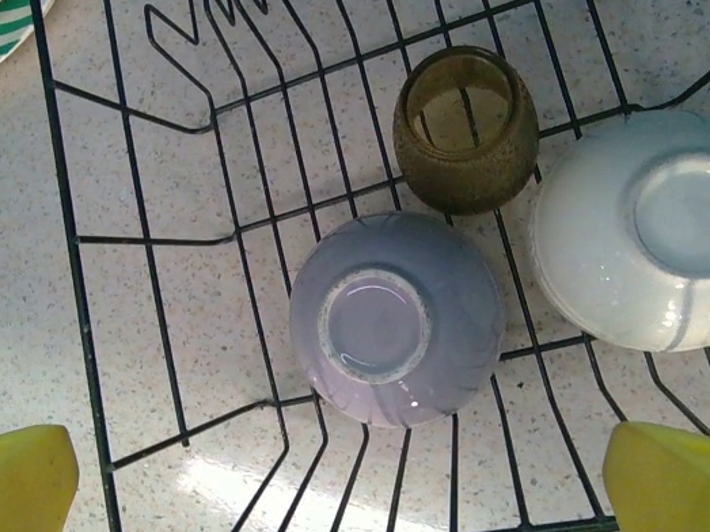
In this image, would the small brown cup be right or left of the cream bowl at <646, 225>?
left
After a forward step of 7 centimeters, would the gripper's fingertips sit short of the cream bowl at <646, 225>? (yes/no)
yes
